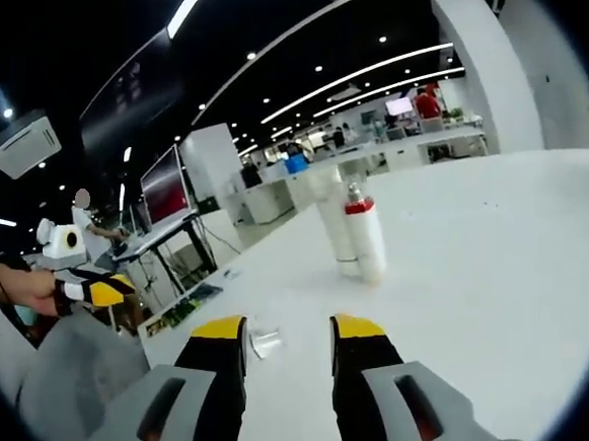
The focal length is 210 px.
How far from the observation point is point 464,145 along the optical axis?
10.161ft

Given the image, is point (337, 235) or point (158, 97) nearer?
point (337, 235)

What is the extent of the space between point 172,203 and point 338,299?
0.64 m

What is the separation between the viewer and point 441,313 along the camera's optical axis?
0.20 meters

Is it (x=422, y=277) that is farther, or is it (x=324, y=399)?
(x=422, y=277)

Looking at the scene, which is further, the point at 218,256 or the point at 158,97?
the point at 218,256

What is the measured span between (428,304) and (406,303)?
3.2 centimetres

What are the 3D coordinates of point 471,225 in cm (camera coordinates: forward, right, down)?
(31.8, 35.2, 0.8)

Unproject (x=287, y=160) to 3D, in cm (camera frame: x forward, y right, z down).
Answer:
(328.7, -10.8, -94.1)

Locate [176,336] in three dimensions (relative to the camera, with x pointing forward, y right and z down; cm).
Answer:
(33.4, -23.2, 22.9)

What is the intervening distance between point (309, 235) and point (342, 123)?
5.61m

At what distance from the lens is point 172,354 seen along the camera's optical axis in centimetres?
28.3

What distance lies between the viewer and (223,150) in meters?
4.60

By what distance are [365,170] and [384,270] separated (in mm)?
3764

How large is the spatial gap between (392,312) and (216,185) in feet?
15.30

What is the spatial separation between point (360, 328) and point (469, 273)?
0.26m

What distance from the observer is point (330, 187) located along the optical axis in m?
0.31

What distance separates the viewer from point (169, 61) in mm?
459

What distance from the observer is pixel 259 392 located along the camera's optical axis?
187 mm

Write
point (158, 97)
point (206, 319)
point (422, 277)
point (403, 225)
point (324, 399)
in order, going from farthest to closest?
1. point (158, 97)
2. point (403, 225)
3. point (206, 319)
4. point (422, 277)
5. point (324, 399)

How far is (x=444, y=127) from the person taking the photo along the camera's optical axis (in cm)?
273.2

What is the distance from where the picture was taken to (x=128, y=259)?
0.49 metres

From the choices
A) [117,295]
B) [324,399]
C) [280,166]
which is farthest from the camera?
[280,166]
